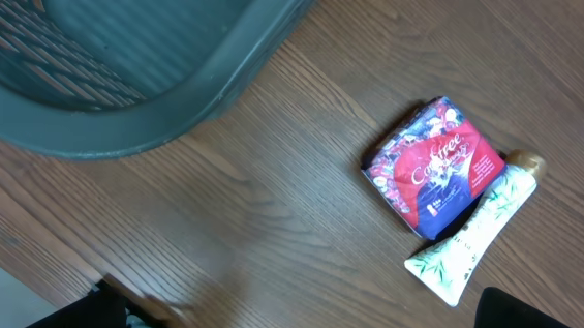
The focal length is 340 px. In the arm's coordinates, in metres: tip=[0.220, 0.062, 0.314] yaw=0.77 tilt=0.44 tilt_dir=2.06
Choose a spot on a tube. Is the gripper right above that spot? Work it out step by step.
Tube: at (443, 265)
Where the gripper would land: (260, 205)
Offset right in the picture ≈ 0.219 m
Offset up in the picture ≈ -0.069 m
Picture right, in the arm's axes = (cos(yaw), sin(yaw)) = (cos(0.77), sin(0.77)) = (0.718, 0.696)
Picture up, in the arm's axes = (-sin(yaw), cos(yaw)) = (-0.696, 0.718)
Move = offset right × picture right + offset up × picture up = 0.219 × (0.718, 0.696) + (-0.069) × (-0.696, 0.718) = (0.205, 0.103) m
New position = tip + move = (0.220, 0.062) + (0.205, 0.103) = (0.425, 0.165) m
Distance to move = √(0.205² + 0.103²) = 0.229 m
Lined up (within 0.02 m)? 0.229 ≥ 0.02, so no
